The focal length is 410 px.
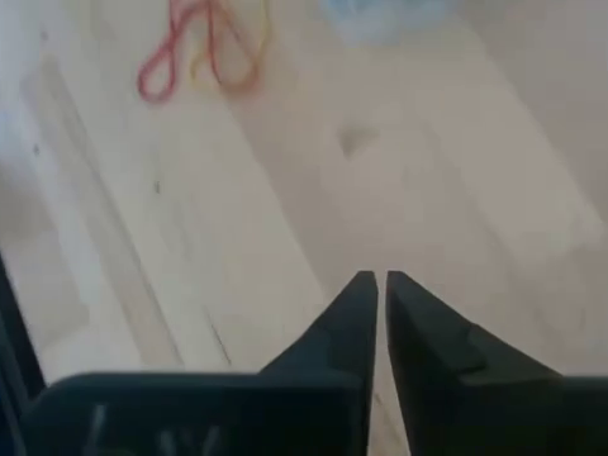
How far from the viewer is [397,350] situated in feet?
0.302

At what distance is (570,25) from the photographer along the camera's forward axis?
20.2 cm

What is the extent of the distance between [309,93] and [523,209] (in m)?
0.134

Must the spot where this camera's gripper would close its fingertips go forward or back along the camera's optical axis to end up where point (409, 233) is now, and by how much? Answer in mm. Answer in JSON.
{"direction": "forward", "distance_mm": 107}

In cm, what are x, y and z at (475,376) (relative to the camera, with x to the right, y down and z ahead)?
(2.4, 2.1, 5.6)

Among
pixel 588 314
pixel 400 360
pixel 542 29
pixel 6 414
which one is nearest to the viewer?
pixel 400 360

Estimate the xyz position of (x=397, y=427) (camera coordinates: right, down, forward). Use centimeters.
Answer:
(4.8, 10.1, 20.5)

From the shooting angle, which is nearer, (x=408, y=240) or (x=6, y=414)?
(x=408, y=240)

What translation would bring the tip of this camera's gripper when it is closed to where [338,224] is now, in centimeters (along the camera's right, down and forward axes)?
(-0.1, -2.0, 11.8)

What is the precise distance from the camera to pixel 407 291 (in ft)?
0.291

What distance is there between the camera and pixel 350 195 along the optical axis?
0.226m

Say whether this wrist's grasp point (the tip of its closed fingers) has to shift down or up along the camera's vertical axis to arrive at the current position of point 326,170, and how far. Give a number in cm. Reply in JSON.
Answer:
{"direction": "up", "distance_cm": 5.1}

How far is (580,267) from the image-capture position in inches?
7.43

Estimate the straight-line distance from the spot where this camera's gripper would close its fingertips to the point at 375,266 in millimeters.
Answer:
111

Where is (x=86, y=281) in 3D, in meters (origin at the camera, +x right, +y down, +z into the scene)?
(-0.133, 0.033, 0.267)

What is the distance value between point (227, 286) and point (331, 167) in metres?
0.090

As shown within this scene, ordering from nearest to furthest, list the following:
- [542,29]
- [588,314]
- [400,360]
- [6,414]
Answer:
[400,360], [588,314], [542,29], [6,414]

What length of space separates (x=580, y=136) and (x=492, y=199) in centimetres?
5.4

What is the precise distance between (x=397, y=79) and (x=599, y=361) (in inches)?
6.95

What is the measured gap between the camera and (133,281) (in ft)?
0.845

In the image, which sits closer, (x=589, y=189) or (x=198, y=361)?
(x=589, y=189)

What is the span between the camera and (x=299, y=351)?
0.065 meters

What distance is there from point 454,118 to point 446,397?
0.604 ft

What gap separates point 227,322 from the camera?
238mm

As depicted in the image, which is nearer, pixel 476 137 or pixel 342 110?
pixel 476 137

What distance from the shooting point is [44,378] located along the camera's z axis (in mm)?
268

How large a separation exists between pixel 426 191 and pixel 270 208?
87mm
